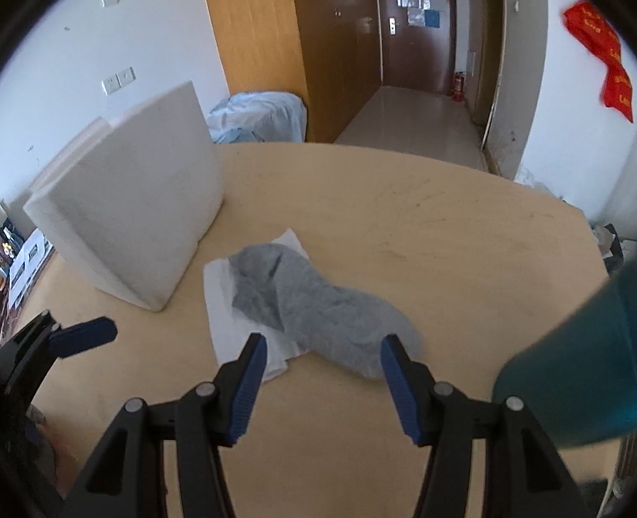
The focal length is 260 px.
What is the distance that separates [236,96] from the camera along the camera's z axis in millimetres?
1386

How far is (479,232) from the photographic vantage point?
222 millimetres

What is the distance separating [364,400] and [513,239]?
0.709 feet

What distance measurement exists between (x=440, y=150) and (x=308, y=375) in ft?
6.73

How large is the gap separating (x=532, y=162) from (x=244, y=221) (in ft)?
4.79

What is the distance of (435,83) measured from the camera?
2.66m

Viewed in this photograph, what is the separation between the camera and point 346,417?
13.9 centimetres

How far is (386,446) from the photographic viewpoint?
0.405 feet

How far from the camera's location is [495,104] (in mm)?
1336

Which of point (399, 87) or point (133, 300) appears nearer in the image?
point (133, 300)

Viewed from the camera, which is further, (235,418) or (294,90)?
(294,90)

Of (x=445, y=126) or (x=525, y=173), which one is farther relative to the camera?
(x=445, y=126)

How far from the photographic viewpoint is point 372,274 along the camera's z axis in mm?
206

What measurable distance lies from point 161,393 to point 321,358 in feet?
0.44

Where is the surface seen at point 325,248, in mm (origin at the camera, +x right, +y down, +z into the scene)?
(6, -10, 230)

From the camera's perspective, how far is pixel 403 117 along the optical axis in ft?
7.15

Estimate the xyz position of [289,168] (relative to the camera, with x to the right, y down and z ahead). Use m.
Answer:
(-0.038, -0.119, 0.324)

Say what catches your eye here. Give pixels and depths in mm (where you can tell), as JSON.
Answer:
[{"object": "teal canister", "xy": [588, 365]}, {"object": "grey sock", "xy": [310, 304], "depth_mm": 181}, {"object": "white foam box", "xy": [133, 235], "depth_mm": 160}, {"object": "wooden table", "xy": [407, 222], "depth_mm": 238}, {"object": "folded white cloth", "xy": [222, 290], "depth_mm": 204}]
